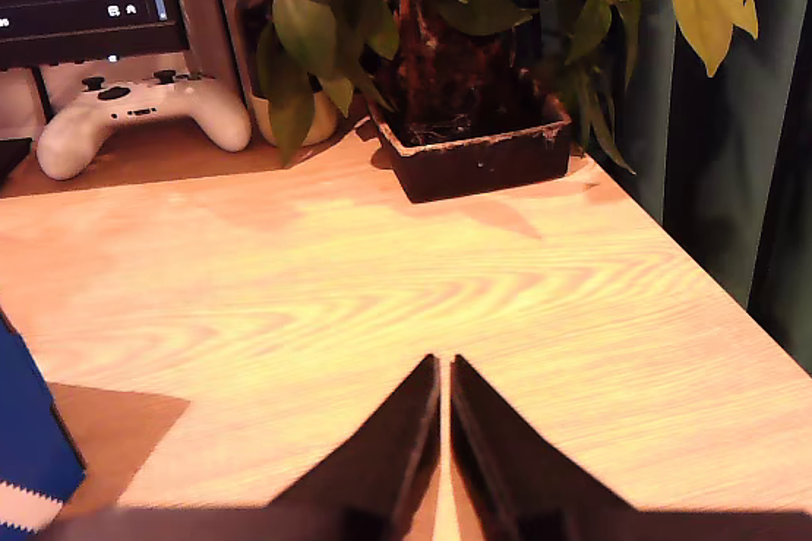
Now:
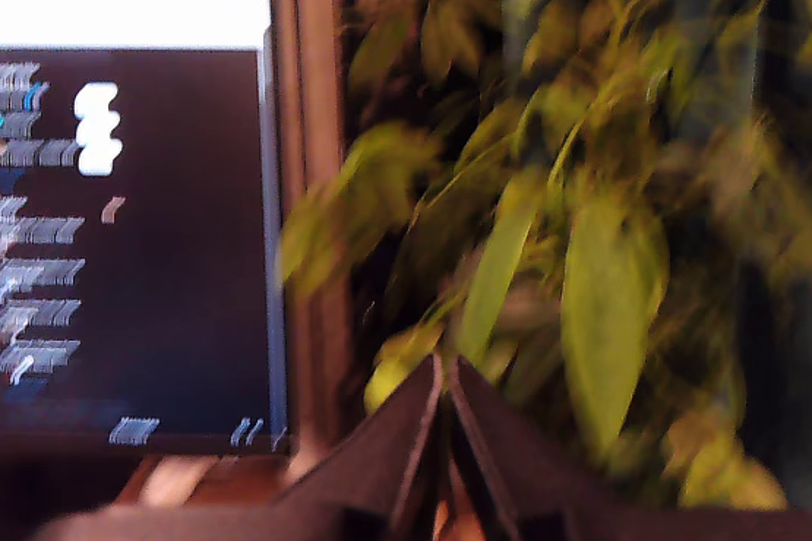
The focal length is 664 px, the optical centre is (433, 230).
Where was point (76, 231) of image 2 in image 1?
out of view
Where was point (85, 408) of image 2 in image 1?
out of view
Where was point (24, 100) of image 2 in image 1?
out of view
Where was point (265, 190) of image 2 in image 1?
out of view
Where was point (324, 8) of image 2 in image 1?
out of view
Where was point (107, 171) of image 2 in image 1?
out of view
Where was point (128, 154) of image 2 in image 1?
out of view
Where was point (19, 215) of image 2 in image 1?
out of view
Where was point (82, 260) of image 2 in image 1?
out of view
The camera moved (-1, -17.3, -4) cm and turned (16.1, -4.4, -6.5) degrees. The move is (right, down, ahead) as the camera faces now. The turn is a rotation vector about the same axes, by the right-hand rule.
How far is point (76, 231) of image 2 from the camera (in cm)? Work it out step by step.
Match in image 1: out of view, so can't triangulate
Depth by eye ≈ 44.5 cm
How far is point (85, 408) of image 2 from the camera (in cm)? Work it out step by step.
Match in image 1: out of view, so can't triangulate
Depth by eye ≈ 47.1 cm
